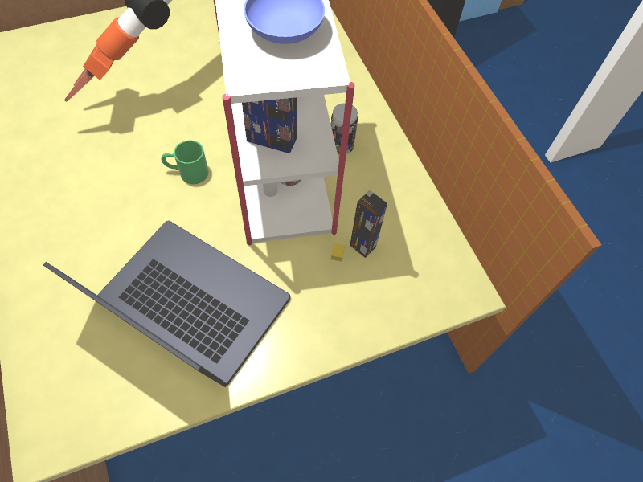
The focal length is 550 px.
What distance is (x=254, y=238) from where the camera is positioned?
1241mm

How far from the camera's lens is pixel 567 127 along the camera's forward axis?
2032 mm

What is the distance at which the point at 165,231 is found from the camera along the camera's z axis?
1246mm

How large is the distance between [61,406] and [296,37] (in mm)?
819

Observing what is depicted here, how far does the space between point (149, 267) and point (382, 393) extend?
876 mm

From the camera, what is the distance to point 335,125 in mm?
1299

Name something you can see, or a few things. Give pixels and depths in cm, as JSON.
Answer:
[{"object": "box", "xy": [367, 223], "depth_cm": 113.0}, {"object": "block", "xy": [337, 252], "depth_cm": 122.8}, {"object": "bowl", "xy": [284, 18], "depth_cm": 93.2}, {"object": "laptop", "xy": [192, 301], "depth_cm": 116.4}]

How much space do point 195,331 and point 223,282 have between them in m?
0.123

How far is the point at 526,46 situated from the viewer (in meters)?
2.518

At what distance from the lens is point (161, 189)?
1317mm

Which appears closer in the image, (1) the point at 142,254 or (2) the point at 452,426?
(1) the point at 142,254

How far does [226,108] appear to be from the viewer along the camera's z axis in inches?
33.90

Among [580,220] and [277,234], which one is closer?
[580,220]

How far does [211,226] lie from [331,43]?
21.23 inches

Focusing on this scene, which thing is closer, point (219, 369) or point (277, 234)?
point (219, 369)

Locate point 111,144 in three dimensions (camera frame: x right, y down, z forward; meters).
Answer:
(-0.530, -0.244, 1.378)

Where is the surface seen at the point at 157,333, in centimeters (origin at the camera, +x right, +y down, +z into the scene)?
(-33.9, 19.2, 112.8)

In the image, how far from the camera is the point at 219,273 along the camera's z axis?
3.937 feet
